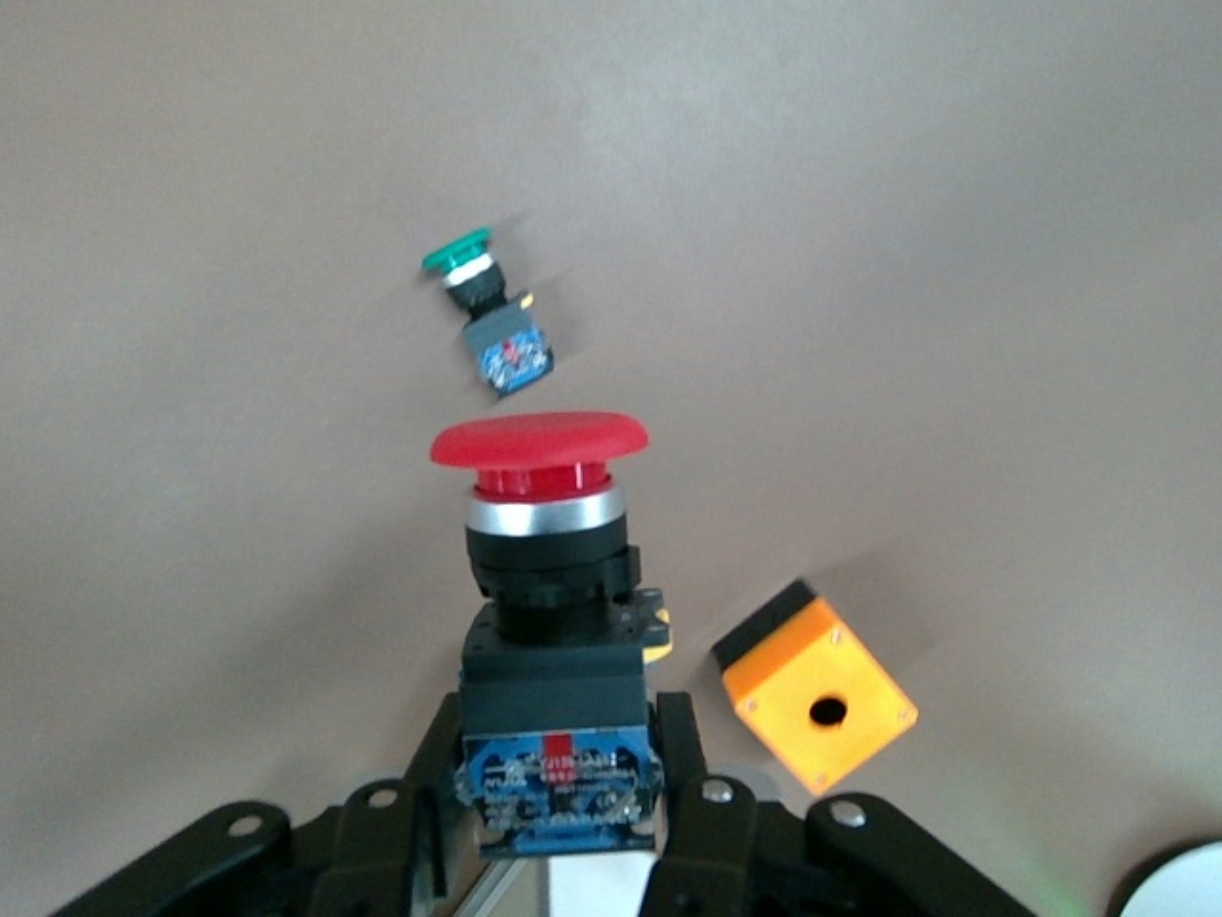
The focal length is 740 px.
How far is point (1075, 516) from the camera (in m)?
0.449
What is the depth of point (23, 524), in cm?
39.5
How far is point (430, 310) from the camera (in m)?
0.387
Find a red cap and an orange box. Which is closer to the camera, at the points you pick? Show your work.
Red cap: pixel (539, 446), depth ~ 12.3 cm
Orange box: pixel (816, 709), depth ~ 40.5 cm
Depths: 12.3 < 40.5
Answer: red cap
